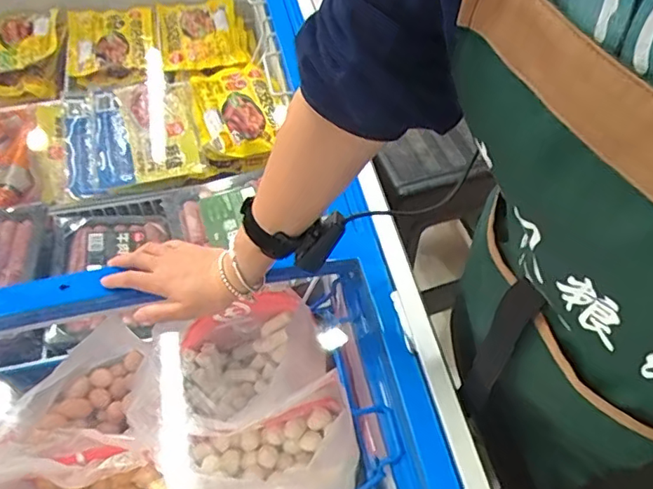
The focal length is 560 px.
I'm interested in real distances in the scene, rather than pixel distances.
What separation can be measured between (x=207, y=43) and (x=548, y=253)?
1128 millimetres

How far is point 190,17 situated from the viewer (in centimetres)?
130.3

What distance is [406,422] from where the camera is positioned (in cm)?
60.3

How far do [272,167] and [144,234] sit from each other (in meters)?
0.47

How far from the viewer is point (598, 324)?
27.5 centimetres

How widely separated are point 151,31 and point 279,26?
383mm

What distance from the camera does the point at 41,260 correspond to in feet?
2.82

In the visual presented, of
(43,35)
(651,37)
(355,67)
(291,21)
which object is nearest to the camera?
(651,37)

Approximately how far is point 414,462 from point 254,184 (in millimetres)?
491

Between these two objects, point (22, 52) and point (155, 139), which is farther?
point (155, 139)

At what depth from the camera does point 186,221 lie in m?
0.86

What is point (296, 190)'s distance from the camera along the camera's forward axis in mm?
521

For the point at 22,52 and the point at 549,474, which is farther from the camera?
the point at 22,52

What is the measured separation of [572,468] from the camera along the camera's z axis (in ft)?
1.85

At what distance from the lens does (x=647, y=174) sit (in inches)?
8.54

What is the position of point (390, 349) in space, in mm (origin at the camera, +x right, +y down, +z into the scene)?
(72, 118, 630)

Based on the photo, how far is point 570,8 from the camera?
24.1cm

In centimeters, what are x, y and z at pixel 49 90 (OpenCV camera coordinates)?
(-58.7, -32.6, 119.1)

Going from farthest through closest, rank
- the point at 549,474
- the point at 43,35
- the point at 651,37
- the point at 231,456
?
the point at 43,35
the point at 231,456
the point at 549,474
the point at 651,37

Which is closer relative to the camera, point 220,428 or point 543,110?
point 543,110

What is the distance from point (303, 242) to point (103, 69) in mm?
834

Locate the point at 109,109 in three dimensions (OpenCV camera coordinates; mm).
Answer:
(-412, -256, 1065)

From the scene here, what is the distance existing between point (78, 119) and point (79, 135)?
0.156ft
